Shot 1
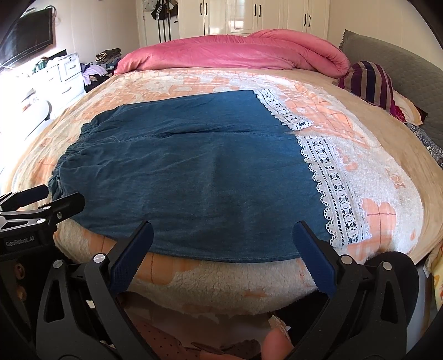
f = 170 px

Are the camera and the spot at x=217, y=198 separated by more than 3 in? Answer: yes
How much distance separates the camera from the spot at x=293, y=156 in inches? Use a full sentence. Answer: Measured from the camera, the spot at x=293, y=156 is 9.6 in away.
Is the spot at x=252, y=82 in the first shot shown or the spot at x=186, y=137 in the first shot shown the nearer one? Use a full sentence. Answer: Of the spot at x=252, y=82 in the first shot shown and the spot at x=186, y=137 in the first shot shown, nearest the camera position is the spot at x=186, y=137 in the first shot shown.
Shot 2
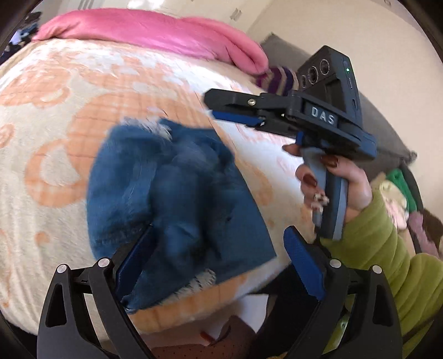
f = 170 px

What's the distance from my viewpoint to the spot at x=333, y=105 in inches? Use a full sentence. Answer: In this image, the depth of the spot at x=333, y=105 is roughly 4.7 in.
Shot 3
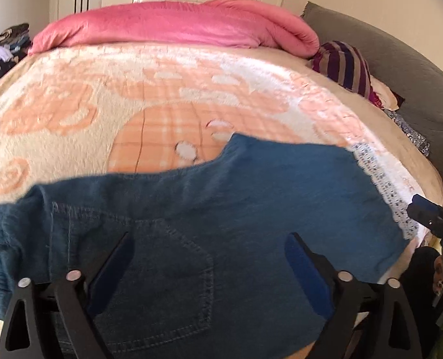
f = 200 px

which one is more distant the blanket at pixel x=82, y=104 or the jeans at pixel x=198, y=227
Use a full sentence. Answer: In terms of distance to the camera, between the blanket at pixel x=82, y=104 and the jeans at pixel x=198, y=227 the larger belongs to the blanket.
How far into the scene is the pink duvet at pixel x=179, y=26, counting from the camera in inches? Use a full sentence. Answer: In this image, the depth of the pink duvet at pixel x=179, y=26 is roughly 23.3 in.
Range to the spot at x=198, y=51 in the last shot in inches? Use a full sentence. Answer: Seen from the camera, the spot at x=198, y=51 in the last shot lies at a depth of 21.3 in.
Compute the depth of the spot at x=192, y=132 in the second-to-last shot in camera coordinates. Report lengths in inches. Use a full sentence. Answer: The estimated depth of the spot at x=192, y=132 in the second-to-last shot from the camera is 9.5 in.
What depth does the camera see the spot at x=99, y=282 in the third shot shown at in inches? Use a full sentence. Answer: The spot at x=99, y=282 in the third shot shown has a depth from the camera of 2.4 in.
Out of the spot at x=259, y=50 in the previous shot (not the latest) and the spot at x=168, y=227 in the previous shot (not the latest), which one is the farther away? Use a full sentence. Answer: Looking at the spot at x=259, y=50 in the previous shot (not the latest) and the spot at x=168, y=227 in the previous shot (not the latest), the one further back is the spot at x=259, y=50 in the previous shot (not the latest).
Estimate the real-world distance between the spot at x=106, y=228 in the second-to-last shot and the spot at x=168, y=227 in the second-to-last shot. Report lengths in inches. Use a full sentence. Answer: A straight line from the spot at x=106, y=228 in the second-to-last shot to the spot at x=168, y=227 in the second-to-last shot would be 2.1 in long.
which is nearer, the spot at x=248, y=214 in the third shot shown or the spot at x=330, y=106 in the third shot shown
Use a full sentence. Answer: Of the spot at x=248, y=214 in the third shot shown and the spot at x=330, y=106 in the third shot shown, the shallower in depth is the spot at x=248, y=214 in the third shot shown.
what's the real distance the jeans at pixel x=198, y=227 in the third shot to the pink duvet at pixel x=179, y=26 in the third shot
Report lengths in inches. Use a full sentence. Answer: The pink duvet at pixel x=179, y=26 in the third shot lies at a distance from the jeans at pixel x=198, y=227 in the third shot of about 30.9 in.
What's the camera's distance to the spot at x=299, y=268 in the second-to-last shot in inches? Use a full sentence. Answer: The spot at x=299, y=268 in the second-to-last shot is at a depth of 3.3 in.
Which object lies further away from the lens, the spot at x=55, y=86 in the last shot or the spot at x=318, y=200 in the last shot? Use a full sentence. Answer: Of the spot at x=55, y=86 in the last shot and the spot at x=318, y=200 in the last shot, the more distant from the viewpoint is the spot at x=55, y=86 in the last shot.
